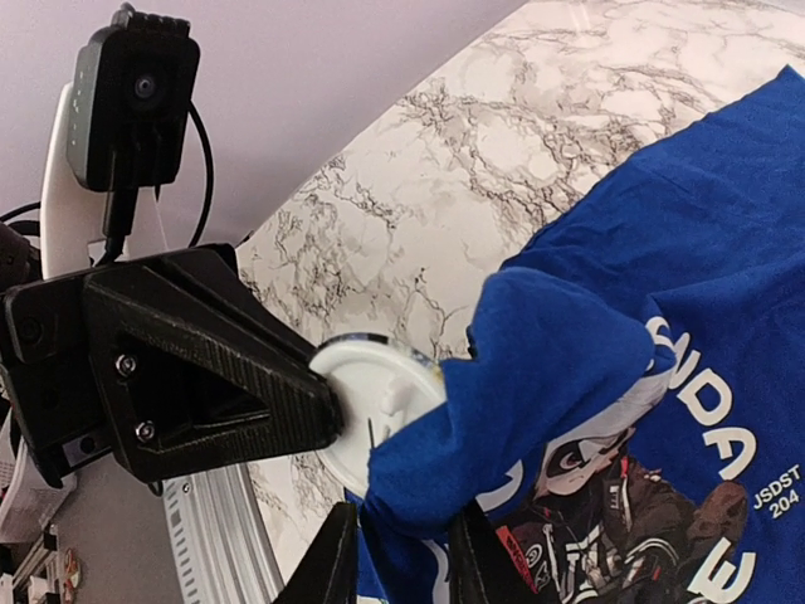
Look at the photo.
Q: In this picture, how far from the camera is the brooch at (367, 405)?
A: From the viewpoint of this photo, the brooch at (367, 405) is 89 mm away.
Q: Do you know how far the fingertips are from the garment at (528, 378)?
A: The Euclidean distance from the gripper fingertips to the garment at (528, 378) is 45 mm.
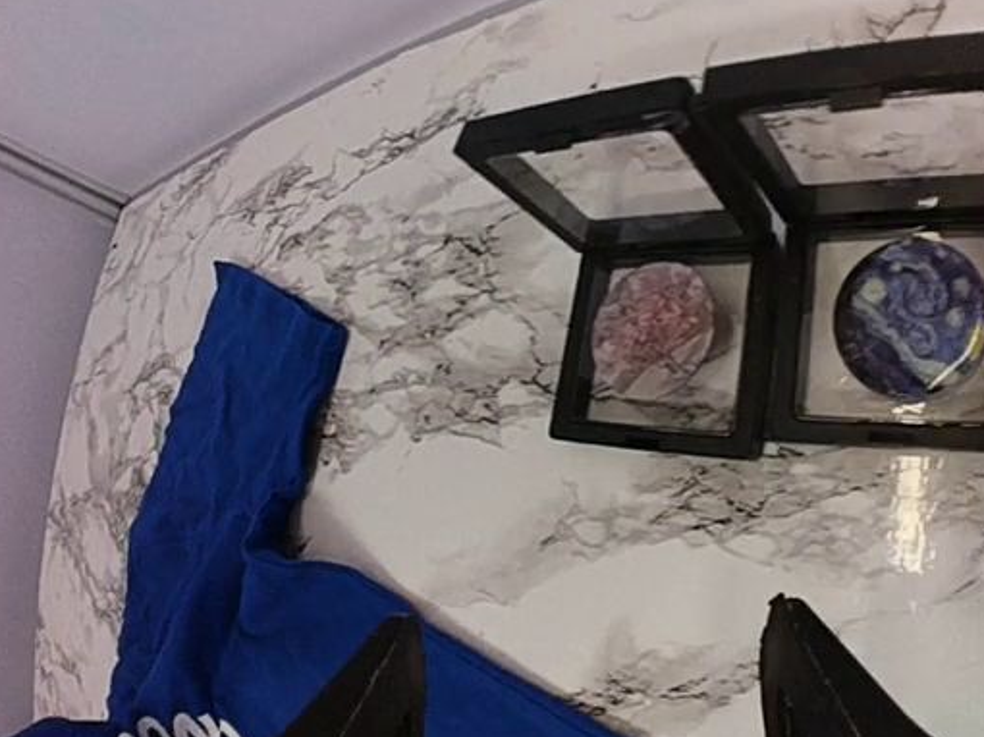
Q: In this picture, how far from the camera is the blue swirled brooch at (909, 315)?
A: From the viewpoint of this photo, the blue swirled brooch at (909, 315) is 162 mm away.
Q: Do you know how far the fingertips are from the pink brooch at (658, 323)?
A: The Euclidean distance from the gripper fingertips to the pink brooch at (658, 323) is 121 mm.
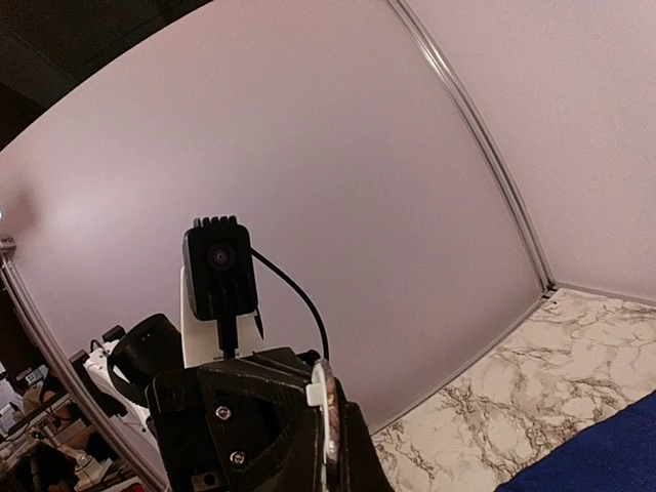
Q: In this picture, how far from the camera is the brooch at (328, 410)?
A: From the viewpoint of this photo, the brooch at (328, 410) is 84 mm away.
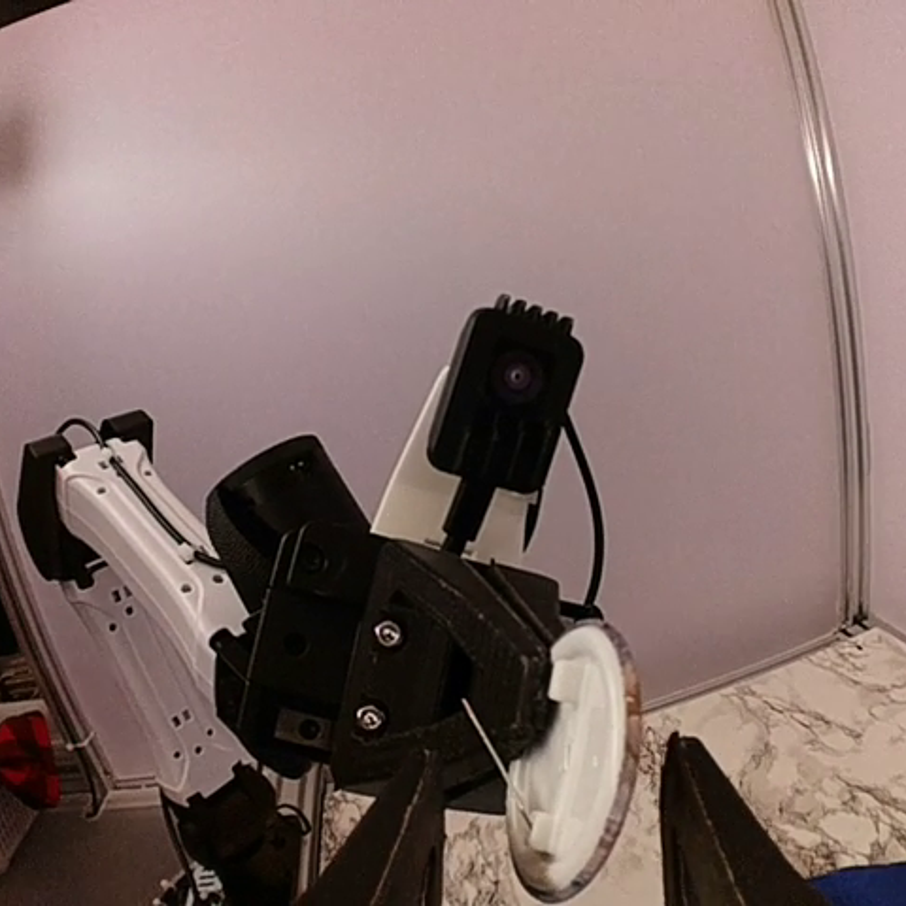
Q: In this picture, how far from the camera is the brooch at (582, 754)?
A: From the viewpoint of this photo, the brooch at (582, 754) is 84 mm away.
